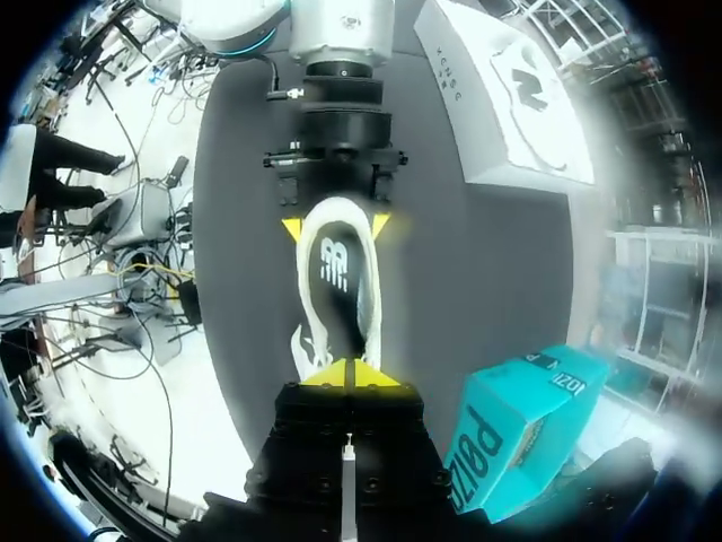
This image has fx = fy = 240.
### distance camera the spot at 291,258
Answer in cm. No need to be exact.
30 cm

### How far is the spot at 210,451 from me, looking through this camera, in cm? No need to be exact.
108 cm

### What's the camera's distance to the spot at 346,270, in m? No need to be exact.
0.26 m

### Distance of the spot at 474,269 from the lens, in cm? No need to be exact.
33 cm

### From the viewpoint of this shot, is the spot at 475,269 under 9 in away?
no

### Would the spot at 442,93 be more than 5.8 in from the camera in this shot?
yes

